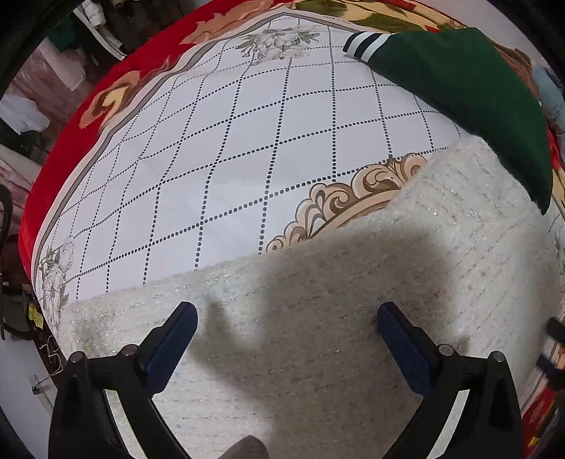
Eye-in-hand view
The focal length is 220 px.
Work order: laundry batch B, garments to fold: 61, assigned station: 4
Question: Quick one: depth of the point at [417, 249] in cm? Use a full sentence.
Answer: The photo places the point at [417, 249] at a depth of 12.4cm.

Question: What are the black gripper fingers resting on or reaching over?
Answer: They are at the fuzzy cream-white fabric spread on the table.

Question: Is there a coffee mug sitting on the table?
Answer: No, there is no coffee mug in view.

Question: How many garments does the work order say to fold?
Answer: The work order says to fold 61 garments.

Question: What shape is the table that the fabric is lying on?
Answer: Rounded, with a curved edge

